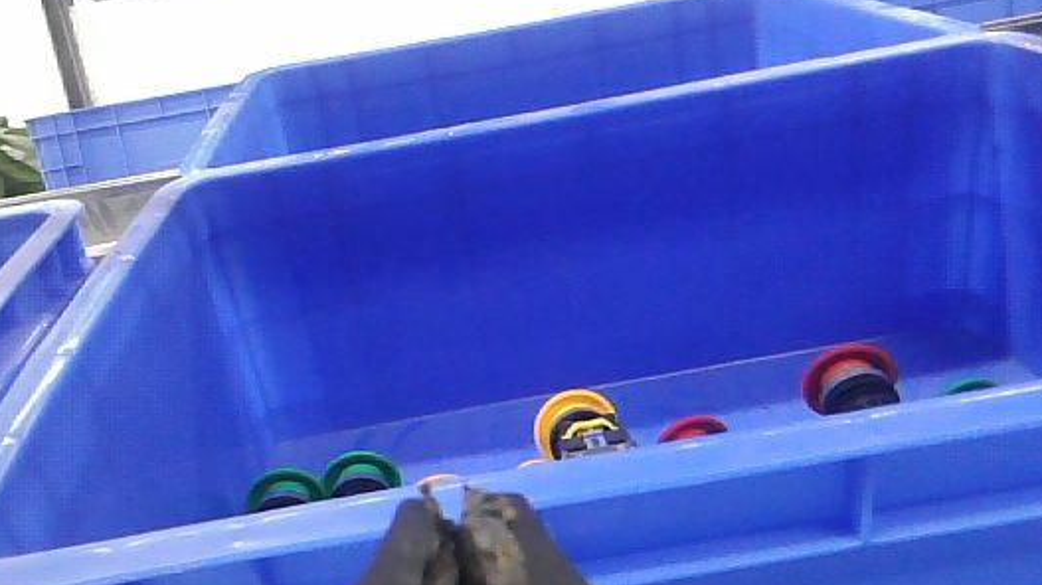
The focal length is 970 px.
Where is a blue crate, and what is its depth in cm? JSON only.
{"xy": [400, 91], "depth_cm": 80.2}
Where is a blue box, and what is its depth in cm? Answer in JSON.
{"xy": [663, 250], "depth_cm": 52.0}
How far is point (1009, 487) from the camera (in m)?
0.217
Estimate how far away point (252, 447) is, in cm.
51.0
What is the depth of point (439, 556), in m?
0.104
